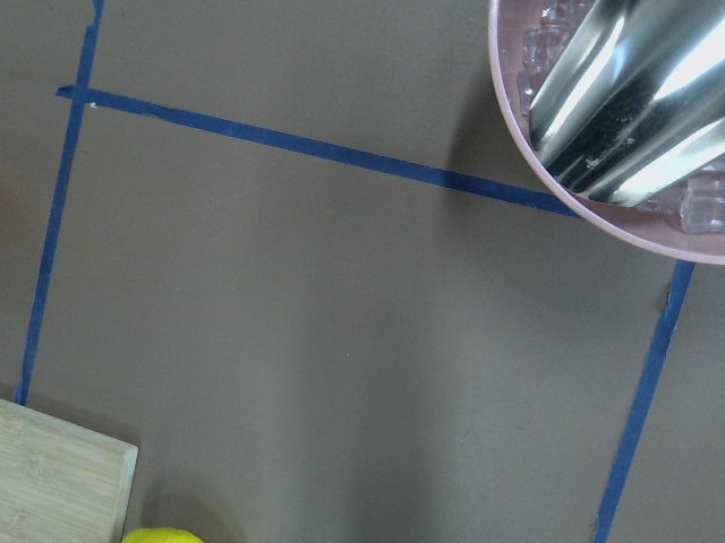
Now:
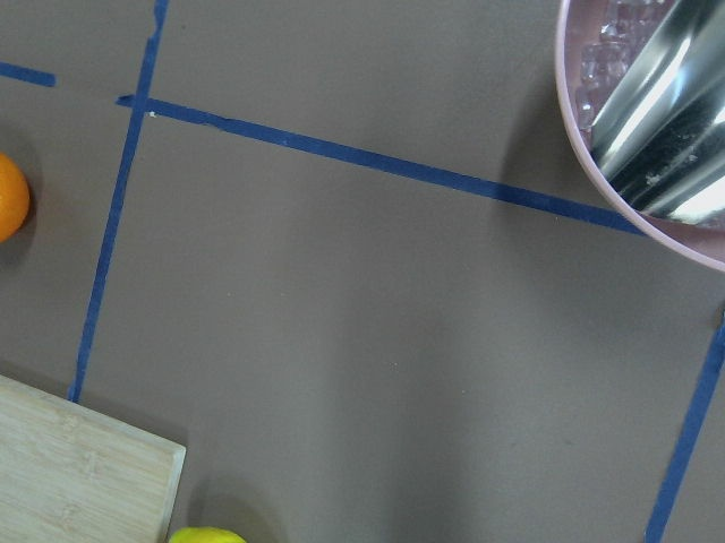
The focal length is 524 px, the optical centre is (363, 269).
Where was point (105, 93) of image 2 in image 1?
[44, 84]
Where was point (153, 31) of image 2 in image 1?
[92, 19]
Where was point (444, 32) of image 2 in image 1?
[389, 18]
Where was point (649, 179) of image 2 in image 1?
[589, 162]
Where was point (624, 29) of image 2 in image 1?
[563, 13]
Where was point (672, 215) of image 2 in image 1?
[611, 198]
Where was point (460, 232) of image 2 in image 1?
[409, 220]
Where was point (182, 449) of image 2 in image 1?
[134, 449]
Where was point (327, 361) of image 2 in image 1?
[280, 354]
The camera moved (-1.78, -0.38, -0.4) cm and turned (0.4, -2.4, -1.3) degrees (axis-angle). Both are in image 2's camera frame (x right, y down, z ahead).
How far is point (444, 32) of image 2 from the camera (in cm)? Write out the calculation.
Same point in image 1: (389, 18)
Lens distortion: small
Corrected for the turn = (389, 18) rotated by (-0.4, 2.4, 1.3) degrees = (417, 23)
Shift in x = 417 - 444 = -27 px
Pixels from centre = 417 - 363 = 54 px
Depth = (focal length * move right - pixels from centre * move ahead) / shift = (524 * (-1.78) - 54 * (-0.4)) / (-27) = (-932.72 - (-21.6)) / (-27) = -911.12 / (-27) = 33.7 cm
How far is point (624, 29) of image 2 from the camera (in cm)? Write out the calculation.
Same point in image 1: (563, 13)
Lens distortion: small
Corrected for the turn = (563, 13) rotated by (-0.4, 2.4, 1.3) degrees = (594, 18)
Shift in x = 594 - 624 = -30 px
Pixels from centre = 594 - 363 = 231 px
Depth = (focal length * move right - pixels from centre * move ahead) / shift = (524 * (-1.78) - 231 * (-0.4)) / (-30) = (-932.72 - (-92.4)) / (-30) = -840.32 / (-30) = 28.0 cm
